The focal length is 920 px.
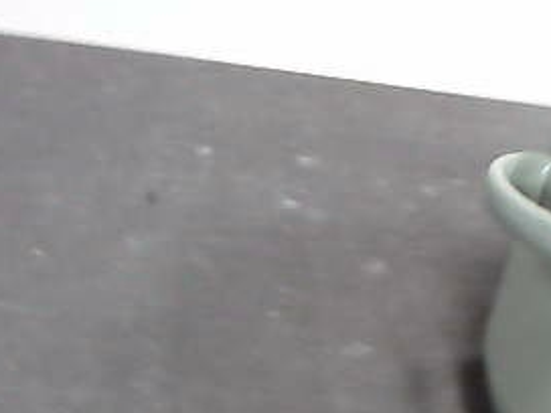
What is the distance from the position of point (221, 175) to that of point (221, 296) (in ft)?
0.483

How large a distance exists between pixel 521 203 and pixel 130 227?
270 mm

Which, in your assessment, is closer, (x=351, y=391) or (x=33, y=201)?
(x=351, y=391)

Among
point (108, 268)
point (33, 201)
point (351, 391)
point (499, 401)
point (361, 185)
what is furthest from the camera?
point (361, 185)

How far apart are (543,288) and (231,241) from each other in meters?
0.220

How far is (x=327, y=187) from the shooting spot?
1.878 feet

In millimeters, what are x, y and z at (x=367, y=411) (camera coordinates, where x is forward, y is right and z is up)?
(362, 36, -82)

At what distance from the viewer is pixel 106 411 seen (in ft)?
1.136

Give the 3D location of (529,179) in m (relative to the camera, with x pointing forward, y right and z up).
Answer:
(0.298, 0.083, 0.010)

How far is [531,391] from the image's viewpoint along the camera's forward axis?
30.1 centimetres

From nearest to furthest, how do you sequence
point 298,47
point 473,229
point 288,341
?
point 288,341 < point 473,229 < point 298,47

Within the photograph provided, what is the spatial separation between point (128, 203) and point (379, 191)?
0.155 metres

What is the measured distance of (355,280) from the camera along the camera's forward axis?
0.464 metres

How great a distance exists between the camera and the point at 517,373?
12.27 inches

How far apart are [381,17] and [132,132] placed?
10.58 inches

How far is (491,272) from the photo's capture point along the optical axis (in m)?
0.490

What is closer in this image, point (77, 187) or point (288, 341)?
point (288, 341)

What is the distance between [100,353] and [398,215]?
0.225 metres

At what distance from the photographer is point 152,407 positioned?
0.352 m

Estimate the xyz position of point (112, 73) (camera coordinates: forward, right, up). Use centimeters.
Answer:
(71.1, -11.5, 9.4)

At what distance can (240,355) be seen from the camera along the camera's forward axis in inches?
15.34

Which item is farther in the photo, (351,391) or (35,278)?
(35,278)

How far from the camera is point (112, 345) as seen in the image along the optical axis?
386 mm
